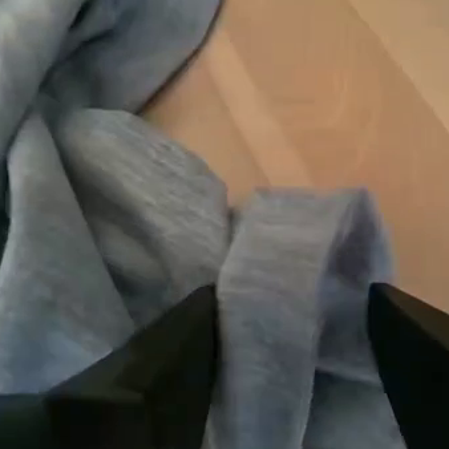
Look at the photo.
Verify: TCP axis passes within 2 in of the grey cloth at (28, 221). No
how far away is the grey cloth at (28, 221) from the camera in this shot 4.7 in
